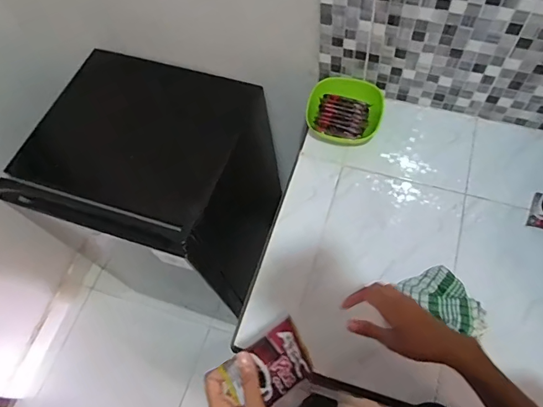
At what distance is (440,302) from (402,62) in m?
0.46

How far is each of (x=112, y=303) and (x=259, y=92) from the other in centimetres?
101.9

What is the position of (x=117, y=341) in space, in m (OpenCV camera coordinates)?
(-0.546, 0.489, 1.590)

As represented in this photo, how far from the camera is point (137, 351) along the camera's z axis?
1577 mm

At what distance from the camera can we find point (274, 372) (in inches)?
19.49

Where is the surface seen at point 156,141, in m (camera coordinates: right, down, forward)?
(-0.247, -0.137, 0.948)

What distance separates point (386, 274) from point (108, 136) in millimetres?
631

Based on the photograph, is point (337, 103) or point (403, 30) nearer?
point (403, 30)

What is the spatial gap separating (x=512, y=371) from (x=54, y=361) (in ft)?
4.70

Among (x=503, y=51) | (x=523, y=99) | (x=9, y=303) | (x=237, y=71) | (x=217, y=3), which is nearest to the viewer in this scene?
(x=503, y=51)

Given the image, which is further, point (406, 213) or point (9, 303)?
point (9, 303)

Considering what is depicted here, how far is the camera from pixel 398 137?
895 millimetres

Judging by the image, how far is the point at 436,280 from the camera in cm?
72.8

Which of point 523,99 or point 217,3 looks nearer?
point 523,99

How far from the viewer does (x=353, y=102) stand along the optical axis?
838 millimetres

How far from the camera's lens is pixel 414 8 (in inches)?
27.89

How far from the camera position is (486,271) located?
76.6cm

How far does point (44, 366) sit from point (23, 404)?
0.12 m

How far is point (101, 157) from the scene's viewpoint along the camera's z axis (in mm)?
916

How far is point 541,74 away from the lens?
73.6cm

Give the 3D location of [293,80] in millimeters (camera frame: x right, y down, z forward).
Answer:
(54, -292, 1005)

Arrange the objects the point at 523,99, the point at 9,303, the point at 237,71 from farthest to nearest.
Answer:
the point at 9,303, the point at 237,71, the point at 523,99

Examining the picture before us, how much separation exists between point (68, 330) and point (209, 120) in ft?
3.46
